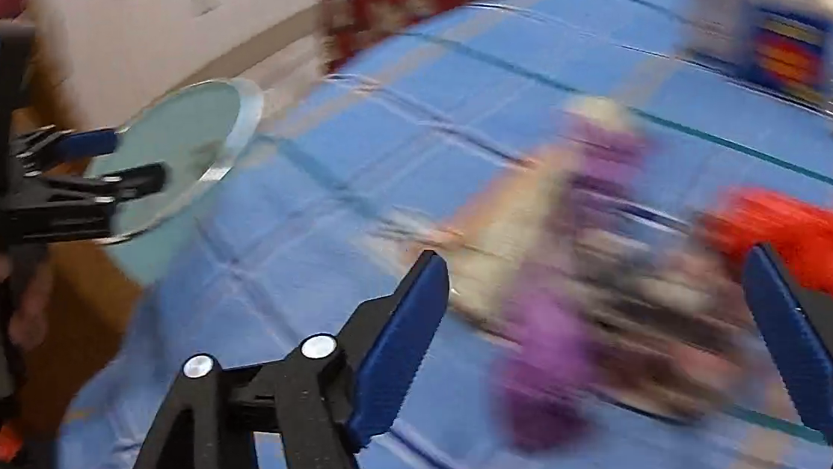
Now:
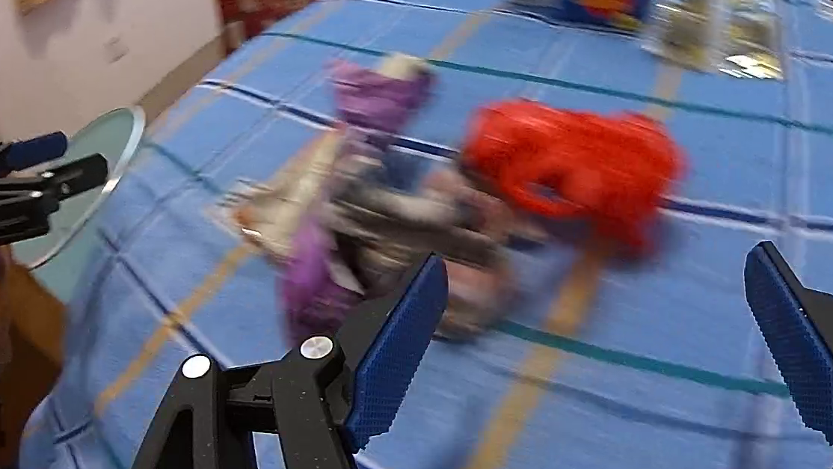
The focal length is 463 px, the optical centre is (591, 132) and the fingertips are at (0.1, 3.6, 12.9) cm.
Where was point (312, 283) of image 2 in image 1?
[560, 371]
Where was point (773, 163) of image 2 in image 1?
out of view
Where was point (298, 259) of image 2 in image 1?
[531, 339]
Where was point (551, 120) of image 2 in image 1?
[805, 216]
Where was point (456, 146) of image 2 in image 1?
[692, 222]
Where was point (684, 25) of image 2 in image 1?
out of view
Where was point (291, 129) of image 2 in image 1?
[469, 159]
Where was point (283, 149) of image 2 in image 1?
[463, 183]
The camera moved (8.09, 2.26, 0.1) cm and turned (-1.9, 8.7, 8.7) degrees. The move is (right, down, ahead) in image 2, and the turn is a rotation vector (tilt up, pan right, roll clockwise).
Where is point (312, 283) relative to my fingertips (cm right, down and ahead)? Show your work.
Match in image 1: (560, 371)
Lens distortion: too large to triangulate
Depth ≈ 13.9 cm
Right of the camera ≈ -10.1 cm
Down from the camera ≈ 5.5 cm
From the fingertips = (right, down, depth) - fingertips = (-10.1, 5.5, 13.9) - (0.1, 3.6, 12.9) = (-10.2, 1.9, 1.0) cm
Would closing now pinch that exact spot? no
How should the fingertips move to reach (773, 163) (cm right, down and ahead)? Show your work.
Match in image 1: out of view, so can't triangulate
Depth ≈ 23.0 cm
Right of the camera ≈ 9.6 cm
Down from the camera ≈ 1.7 cm
From the fingertips = (right, down, depth) - fingertips = (9.6, 1.7, 23.0) - (0.1, 3.6, 12.9) = (9.5, -1.9, 10.1) cm
Would closing now pinch that exact spot? no
